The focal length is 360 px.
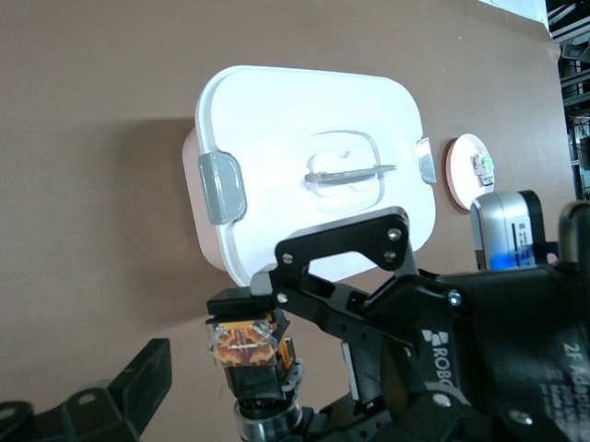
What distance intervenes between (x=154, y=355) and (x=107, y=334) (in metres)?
0.320

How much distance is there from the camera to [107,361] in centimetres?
39.8

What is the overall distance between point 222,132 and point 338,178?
0.457 ft

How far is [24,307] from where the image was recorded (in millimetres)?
360

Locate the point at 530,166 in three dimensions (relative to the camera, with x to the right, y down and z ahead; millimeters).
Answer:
(689, -175, 1050)

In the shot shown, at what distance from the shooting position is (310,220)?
14.99 inches

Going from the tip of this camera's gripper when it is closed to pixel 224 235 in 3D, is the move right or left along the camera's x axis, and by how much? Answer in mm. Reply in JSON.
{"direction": "left", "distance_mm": 58}

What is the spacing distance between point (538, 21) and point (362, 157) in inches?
45.43

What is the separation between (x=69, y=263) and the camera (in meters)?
0.384

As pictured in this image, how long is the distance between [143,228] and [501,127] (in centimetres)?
94.8

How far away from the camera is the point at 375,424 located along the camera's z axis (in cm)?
19.4

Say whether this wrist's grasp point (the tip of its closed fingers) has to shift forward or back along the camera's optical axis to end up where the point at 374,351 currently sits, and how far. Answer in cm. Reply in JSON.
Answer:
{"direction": "forward", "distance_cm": 3.0}

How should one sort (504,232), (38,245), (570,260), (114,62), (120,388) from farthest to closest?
(114,62)
(38,245)
(504,232)
(570,260)
(120,388)

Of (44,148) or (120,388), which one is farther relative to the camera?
(44,148)

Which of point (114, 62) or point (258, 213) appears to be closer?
point (258, 213)

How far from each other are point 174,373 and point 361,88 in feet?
1.376

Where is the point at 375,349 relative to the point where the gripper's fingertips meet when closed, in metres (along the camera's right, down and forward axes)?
(0.052, 0.005, 0.029)

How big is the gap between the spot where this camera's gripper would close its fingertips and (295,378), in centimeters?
6.3

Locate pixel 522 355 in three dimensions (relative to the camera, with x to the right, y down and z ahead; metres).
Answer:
(0.098, 0.057, 0.155)

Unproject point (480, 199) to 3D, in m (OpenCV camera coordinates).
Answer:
(0.111, -0.016, 0.216)

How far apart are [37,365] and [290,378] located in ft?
0.999

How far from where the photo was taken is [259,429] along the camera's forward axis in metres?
0.212

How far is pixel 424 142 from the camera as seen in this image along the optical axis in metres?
0.504

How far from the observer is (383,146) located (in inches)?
17.87

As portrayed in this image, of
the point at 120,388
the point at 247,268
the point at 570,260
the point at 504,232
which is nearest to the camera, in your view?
the point at 120,388

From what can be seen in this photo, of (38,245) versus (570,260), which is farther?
(38,245)

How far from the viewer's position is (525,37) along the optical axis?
1.084 meters
